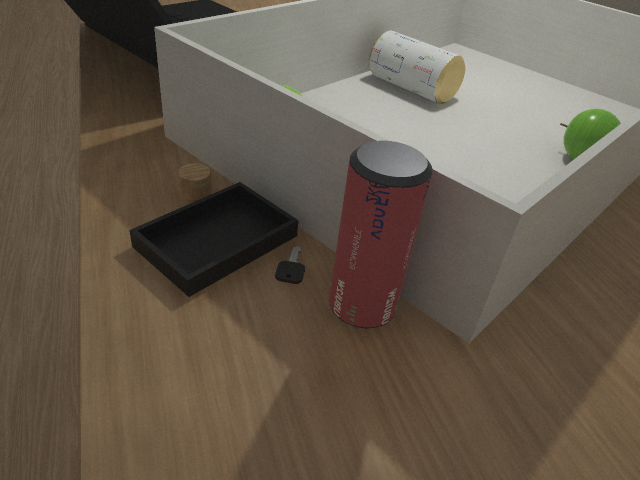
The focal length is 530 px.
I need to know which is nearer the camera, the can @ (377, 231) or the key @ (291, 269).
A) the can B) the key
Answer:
A
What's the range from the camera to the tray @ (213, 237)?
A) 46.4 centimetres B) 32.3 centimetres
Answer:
A
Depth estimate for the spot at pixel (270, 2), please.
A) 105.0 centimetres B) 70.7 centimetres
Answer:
A
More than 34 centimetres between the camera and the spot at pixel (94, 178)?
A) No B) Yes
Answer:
B
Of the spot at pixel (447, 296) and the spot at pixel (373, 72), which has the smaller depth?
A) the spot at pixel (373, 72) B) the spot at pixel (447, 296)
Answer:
B
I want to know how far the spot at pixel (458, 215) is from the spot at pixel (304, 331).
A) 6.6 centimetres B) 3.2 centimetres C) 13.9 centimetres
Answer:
C
